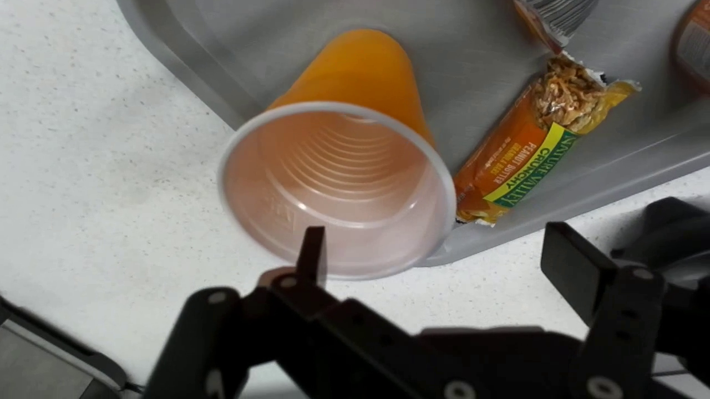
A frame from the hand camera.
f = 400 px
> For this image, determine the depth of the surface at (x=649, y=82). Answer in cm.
23.2 cm from the camera.
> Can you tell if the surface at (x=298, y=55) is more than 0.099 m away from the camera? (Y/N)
Y.
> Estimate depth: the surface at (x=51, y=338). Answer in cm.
Approximately 50.4 cm.
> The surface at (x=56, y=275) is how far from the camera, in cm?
It's roughly 43.8 cm from the lens.
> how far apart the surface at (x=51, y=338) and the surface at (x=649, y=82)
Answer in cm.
approx 65.9 cm
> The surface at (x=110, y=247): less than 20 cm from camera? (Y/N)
N.
